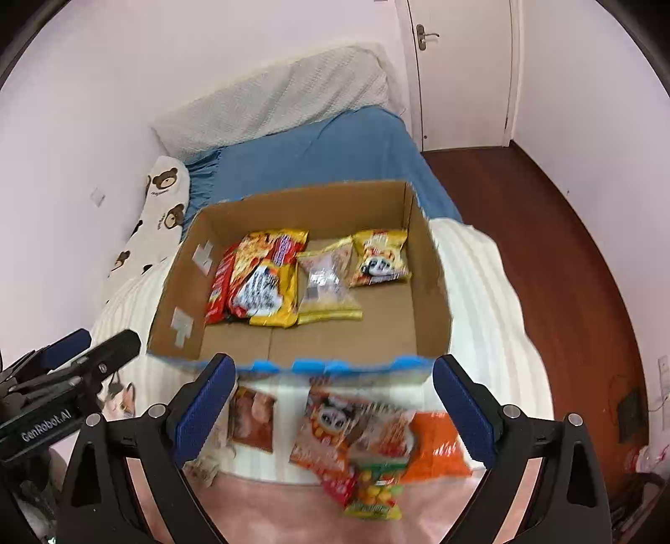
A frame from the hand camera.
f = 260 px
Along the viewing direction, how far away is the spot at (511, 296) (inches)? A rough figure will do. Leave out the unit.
14
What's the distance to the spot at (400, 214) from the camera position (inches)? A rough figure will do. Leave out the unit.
15
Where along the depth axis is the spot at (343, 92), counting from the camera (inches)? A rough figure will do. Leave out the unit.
49
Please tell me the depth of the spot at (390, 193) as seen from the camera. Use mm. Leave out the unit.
339
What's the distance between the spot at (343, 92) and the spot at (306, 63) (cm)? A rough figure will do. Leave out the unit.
30
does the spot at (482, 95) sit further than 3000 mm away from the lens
No
